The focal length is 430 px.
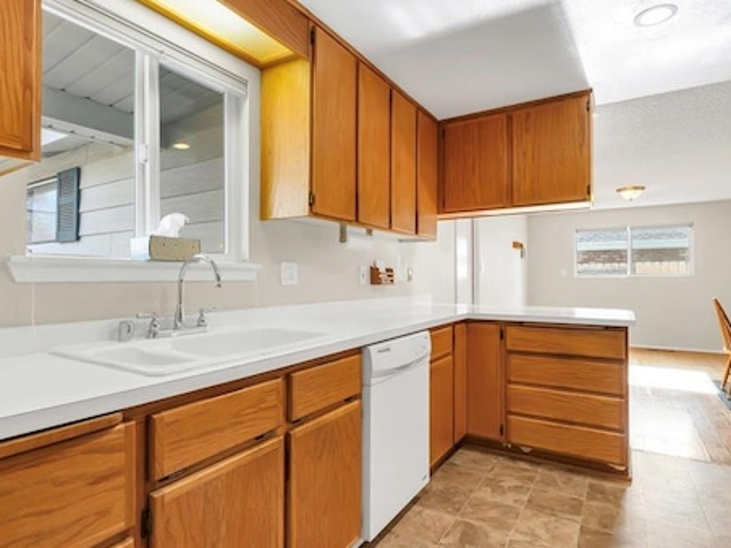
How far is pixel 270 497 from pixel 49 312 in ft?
2.83

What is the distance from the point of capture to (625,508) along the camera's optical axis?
7.00ft

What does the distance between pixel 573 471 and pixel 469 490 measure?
27.0 inches

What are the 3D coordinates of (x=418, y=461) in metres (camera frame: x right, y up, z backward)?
(0.25, -0.89, -2.07)

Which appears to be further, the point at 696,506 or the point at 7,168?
the point at 696,506

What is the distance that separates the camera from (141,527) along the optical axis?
92 centimetres

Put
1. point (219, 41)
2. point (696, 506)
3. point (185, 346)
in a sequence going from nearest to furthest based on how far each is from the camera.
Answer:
point (185, 346) → point (219, 41) → point (696, 506)

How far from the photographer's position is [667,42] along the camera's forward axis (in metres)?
2.10

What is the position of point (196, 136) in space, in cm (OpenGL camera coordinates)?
(-77, 62, -194)

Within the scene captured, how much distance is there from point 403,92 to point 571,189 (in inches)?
47.2

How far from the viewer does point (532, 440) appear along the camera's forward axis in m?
2.63

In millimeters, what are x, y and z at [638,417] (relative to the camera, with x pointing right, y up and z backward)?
(2192, -1158, -3540)

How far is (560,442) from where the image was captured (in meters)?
2.55

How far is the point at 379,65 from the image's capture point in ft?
7.69

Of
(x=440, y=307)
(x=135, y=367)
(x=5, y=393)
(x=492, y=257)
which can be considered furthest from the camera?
(x=492, y=257)

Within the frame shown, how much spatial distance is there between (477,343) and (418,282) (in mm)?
858

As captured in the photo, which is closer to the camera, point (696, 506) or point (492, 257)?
point (696, 506)

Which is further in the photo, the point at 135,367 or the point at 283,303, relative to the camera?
the point at 283,303

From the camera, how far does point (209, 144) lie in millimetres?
1980

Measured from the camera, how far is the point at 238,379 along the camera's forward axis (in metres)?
1.14

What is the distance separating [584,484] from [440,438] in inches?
31.2

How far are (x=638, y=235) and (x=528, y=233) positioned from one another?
66.7 inches

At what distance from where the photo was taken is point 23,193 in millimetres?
1255
